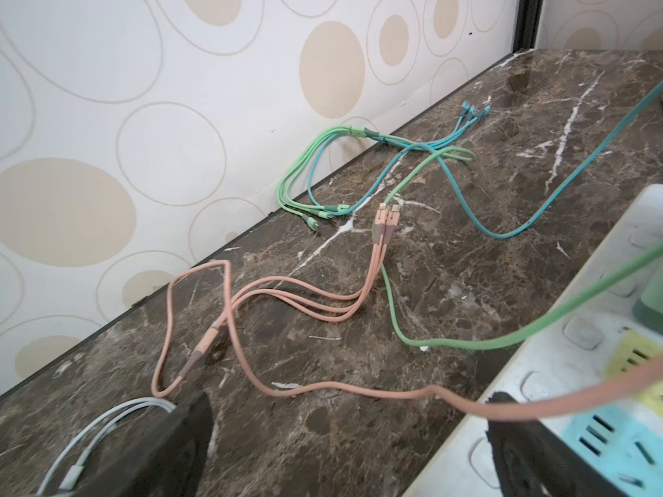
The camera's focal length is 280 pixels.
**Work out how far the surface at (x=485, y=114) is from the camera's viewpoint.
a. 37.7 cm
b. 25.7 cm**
a

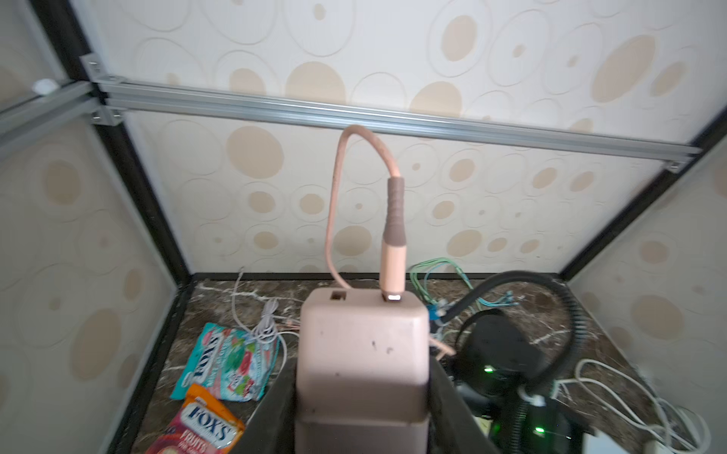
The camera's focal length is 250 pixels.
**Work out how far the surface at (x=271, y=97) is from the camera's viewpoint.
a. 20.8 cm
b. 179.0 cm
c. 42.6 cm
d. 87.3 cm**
c

